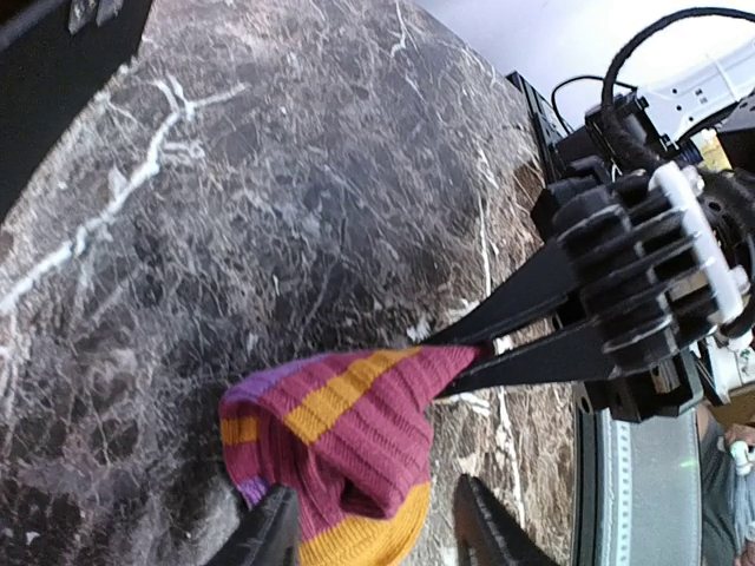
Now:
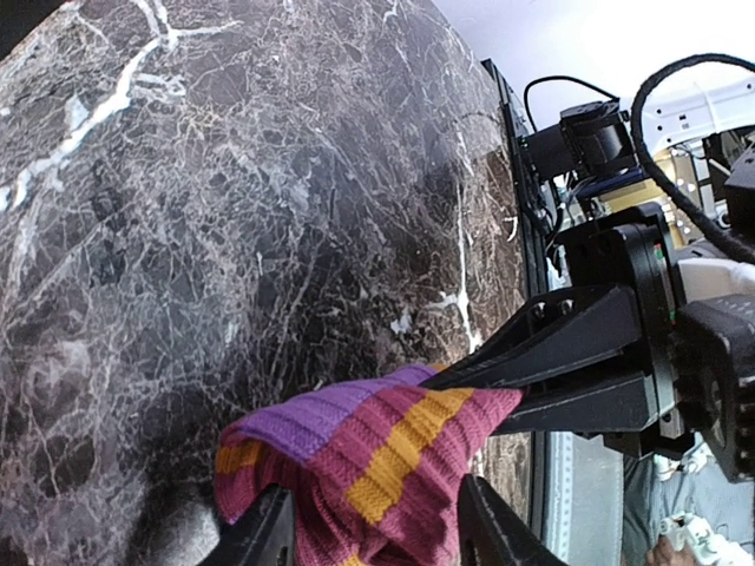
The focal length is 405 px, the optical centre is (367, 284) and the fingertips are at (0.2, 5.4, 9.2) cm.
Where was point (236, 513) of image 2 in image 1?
[243, 481]
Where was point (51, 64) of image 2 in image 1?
[94, 145]
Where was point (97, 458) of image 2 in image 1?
[140, 436]
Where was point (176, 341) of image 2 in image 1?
[205, 348]
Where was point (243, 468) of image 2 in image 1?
[247, 444]
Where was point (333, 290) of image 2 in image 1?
[346, 304]
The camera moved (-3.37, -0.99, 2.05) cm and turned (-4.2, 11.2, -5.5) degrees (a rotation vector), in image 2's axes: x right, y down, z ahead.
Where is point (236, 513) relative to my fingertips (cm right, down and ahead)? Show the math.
In image 1: (243, 481)
Lens distortion: large, but it mostly cancels out here
Corrected for the turn = (243, 481) rotated by (4.2, -11.2, 5.5) degrees = (137, 444)
Parallax in x = 137 - 236 = -99 px
Pixels from centre = 137 - 367 = -230 px
Depth = (focal length × move right - pixels from centre × move ahead) / parallax = (405 × (-3.37) - (-230) × 2.05) / (-99) = (-1364.85 - (-471.5)) / (-99) = -893.35 / (-99) = 9.0 cm
Right of the camera ≈ -3.4 cm
Down from the camera ≈ 5.9 cm
From the fingertips = (right, down, depth) - fingertips = (-3.4, 5.9, 9.0) - (0.2, 5.4, 9.2) = (-3.6, 0.5, -0.2) cm
Between the fingers? maybe
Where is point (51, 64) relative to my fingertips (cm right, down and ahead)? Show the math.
In image 1: (94, 145)
Lens distortion: too large to triangulate
Estimated depth ≈ 9.2 cm
Right of the camera ≈ -10.6 cm
Down from the camera ≈ -7.3 cm
From the fingertips = (right, down, depth) - fingertips = (-10.6, -7.3, 9.2) - (0.2, 5.4, 9.2) = (-10.8, -12.7, 0.0) cm
Between the fingers? no
